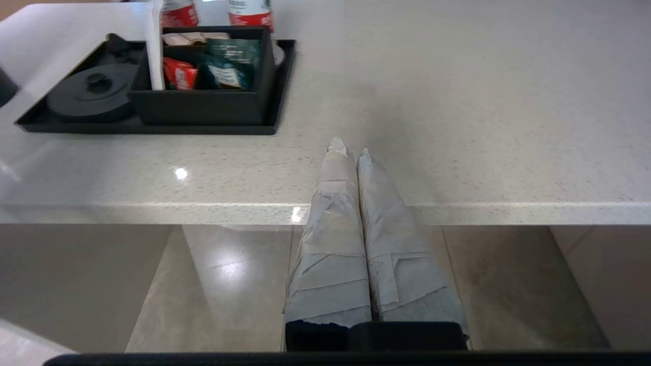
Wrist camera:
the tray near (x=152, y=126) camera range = 16 inches.
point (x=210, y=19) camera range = 24 inches.
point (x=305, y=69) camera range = 20 inches.
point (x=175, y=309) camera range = 48 inches.
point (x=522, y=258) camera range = 51 inches.
